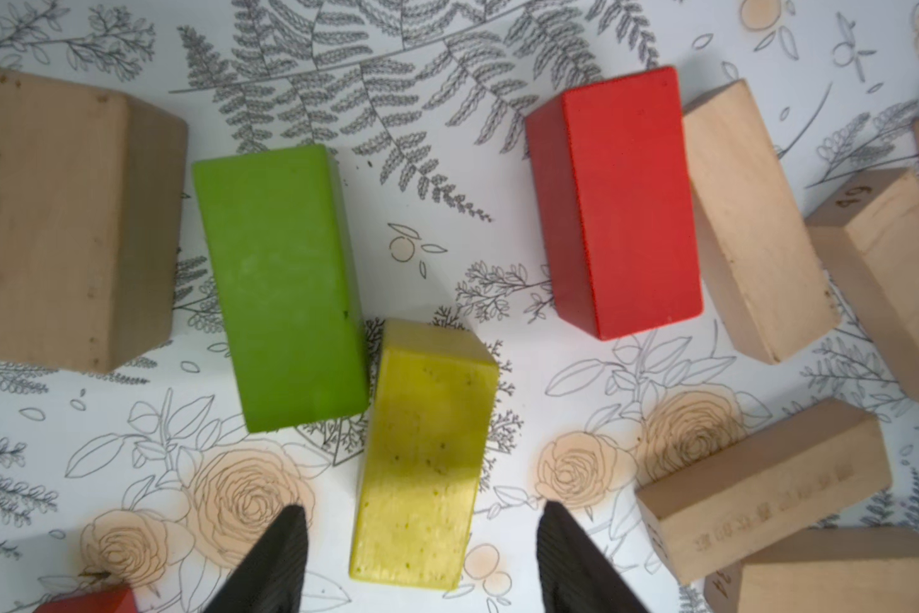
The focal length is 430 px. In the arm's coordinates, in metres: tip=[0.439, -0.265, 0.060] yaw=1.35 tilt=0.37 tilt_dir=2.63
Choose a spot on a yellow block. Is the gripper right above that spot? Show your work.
Yellow block: pixel (425, 458)
Where the gripper would land: (410, 489)
Error right in the image: about 0.004 m
Error up in the image: about 0.008 m
Image right, in the arm's axes = (cos(yaw), sin(yaw)) = (cos(1.35), sin(1.35)) = (0.219, 0.976)
Image up, in the arm's axes = (-sin(yaw), cos(yaw)) = (-0.976, 0.219)
Move = error right * image right + error up * image up = 0.004 * (0.219, 0.976) + 0.008 * (-0.976, 0.219) = (-0.007, 0.006) m
Goal = tip + move = (0.439, -0.265) + (-0.007, 0.006) = (0.432, -0.259) m
Length of the move = sqrt((-0.007)^2 + 0.006^2) = 0.009 m
Lined up (within 0.02 m)? 0.009 < 0.02, so yes
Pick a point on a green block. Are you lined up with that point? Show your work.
Green block: pixel (282, 287)
Where the gripper would land: (410, 489)
Error right in the image: about -0.029 m
Error up in the image: about 0.049 m
Image right, in the arm's axes = (cos(yaw), sin(yaw)) = (cos(1.35), sin(1.35)) = (0.219, 0.976)
Image up, in the arm's axes = (-sin(yaw), cos(yaw)) = (-0.976, 0.219)
Move = error right * image right + error up * image up = -0.029 * (0.219, 0.976) + 0.049 * (-0.976, 0.219) = (-0.054, -0.018) m
Goal = tip + move = (0.439, -0.265) + (-0.054, -0.018) = (0.385, -0.283) m
Length of the move = sqrt((-0.054)^2 + (-0.018)^2) = 0.057 m
Lined up (within 0.02 m)? 0.057 >= 0.02, so no
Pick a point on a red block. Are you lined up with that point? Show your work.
Red block: pixel (623, 201)
Where the gripper would land: (410, 489)
Error right in the image: about 0.053 m
Error up in the image: about 0.067 m
Image right, in the arm's axes = (cos(yaw), sin(yaw)) = (cos(1.35), sin(1.35)) = (0.219, 0.976)
Image up, in the arm's axes = (-sin(yaw), cos(yaw)) = (-0.976, 0.219)
Move = error right * image right + error up * image up = 0.053 * (0.219, 0.976) + 0.067 * (-0.976, 0.219) = (-0.054, 0.066) m
Goal = tip + move = (0.439, -0.265) + (-0.054, 0.066) = (0.385, -0.199) m
Length of the move = sqrt((-0.054)^2 + 0.066^2) = 0.085 m
Lined up (within 0.02 m)? 0.085 >= 0.02, so no
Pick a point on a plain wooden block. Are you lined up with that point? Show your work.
Plain wooden block: pixel (753, 221)
Where the gripper would land: (410, 489)
Error right in the image: about 0.100 m
Error up in the image: about 0.063 m
Image right, in the arm's axes = (cos(yaw), sin(yaw)) = (cos(1.35), sin(1.35)) = (0.219, 0.976)
Image up, in the arm's axes = (-sin(yaw), cos(yaw)) = (-0.976, 0.219)
Move = error right * image right + error up * image up = 0.100 * (0.219, 0.976) + 0.063 * (-0.976, 0.219) = (-0.040, 0.111) m
Goal = tip + move = (0.439, -0.265) + (-0.040, 0.111) = (0.399, -0.154) m
Length of the move = sqrt((-0.040)^2 + 0.111^2) = 0.118 m
Lined up (within 0.02 m)? 0.118 >= 0.02, so no
